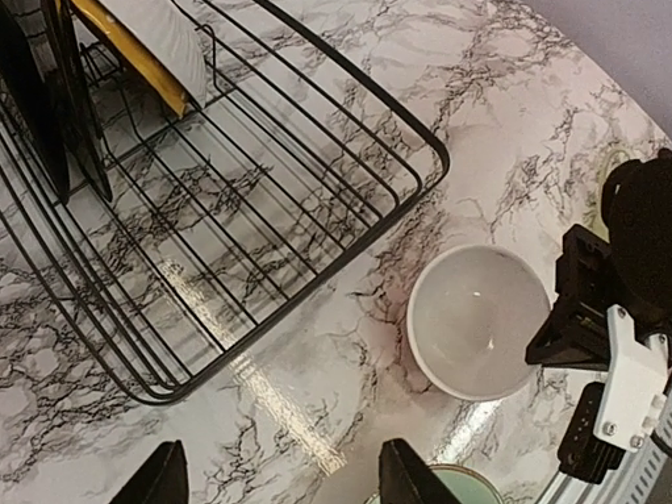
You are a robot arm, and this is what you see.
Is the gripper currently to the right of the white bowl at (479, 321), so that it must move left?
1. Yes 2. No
2
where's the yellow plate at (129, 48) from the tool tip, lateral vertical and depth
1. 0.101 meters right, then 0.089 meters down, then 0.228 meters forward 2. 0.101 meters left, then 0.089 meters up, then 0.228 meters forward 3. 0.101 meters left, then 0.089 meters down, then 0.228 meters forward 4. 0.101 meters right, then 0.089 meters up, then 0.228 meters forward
2
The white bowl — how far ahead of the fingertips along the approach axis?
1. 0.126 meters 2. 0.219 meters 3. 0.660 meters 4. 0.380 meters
2
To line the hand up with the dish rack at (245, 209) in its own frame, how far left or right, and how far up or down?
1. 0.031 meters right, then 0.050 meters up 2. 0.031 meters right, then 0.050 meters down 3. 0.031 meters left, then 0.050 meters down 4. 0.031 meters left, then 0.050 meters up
3
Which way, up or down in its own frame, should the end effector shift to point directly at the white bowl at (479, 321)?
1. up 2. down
2
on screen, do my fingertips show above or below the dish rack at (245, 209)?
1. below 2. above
1
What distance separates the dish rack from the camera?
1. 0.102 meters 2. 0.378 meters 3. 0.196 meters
2
